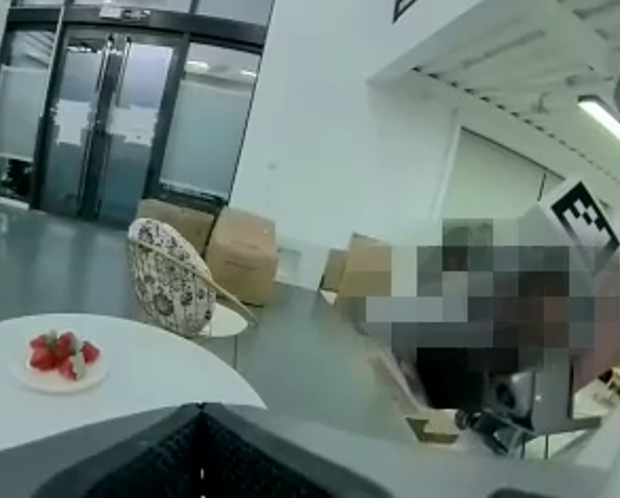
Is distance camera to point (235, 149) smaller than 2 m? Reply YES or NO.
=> NO.
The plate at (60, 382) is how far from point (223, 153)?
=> Roughly 3.57 m.
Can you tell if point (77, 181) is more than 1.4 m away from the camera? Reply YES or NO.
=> YES.
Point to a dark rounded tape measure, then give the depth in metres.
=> Not in this picture.
